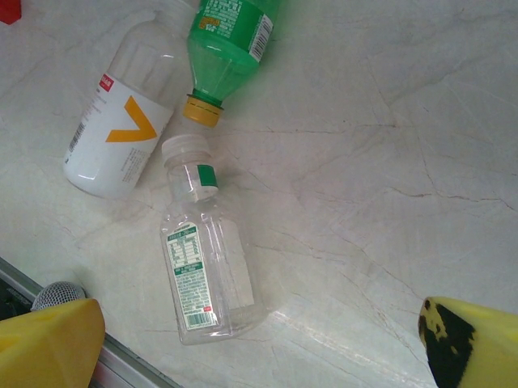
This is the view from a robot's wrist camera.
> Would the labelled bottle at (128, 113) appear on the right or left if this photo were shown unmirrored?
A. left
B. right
A
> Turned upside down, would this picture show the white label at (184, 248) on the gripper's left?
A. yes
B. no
B
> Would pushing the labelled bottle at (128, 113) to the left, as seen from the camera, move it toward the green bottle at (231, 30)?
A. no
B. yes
A
